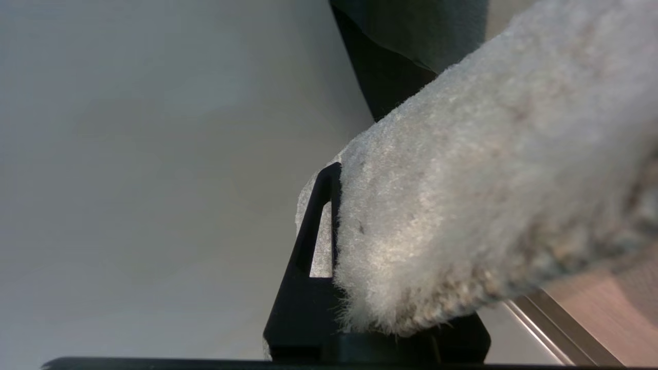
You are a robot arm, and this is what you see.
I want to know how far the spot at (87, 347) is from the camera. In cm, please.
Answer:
The distance between the lens and the spot at (87, 347) is 24.6 centimeters.
